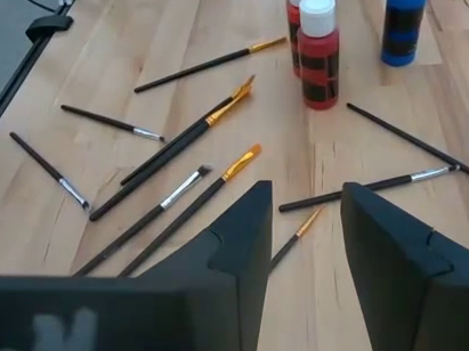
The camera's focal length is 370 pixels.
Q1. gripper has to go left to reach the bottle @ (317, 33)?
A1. no

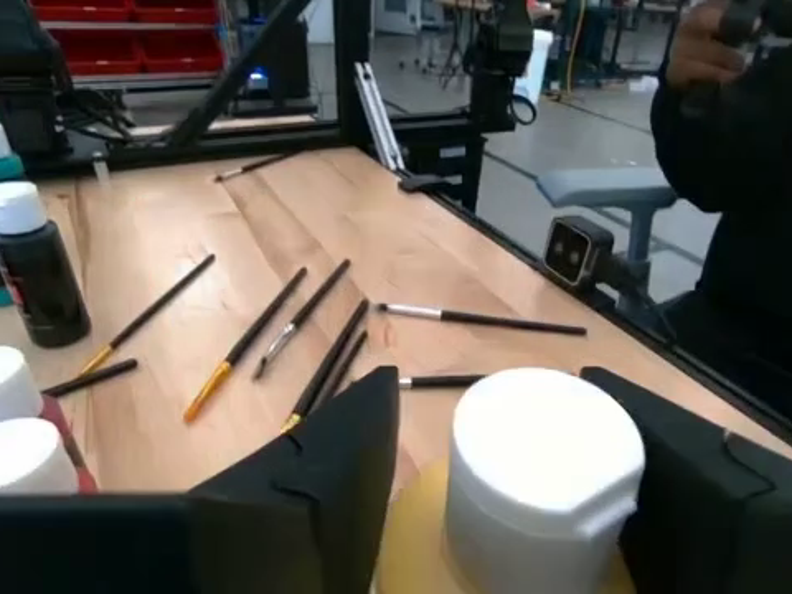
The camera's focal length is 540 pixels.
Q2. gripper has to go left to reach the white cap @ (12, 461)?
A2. yes

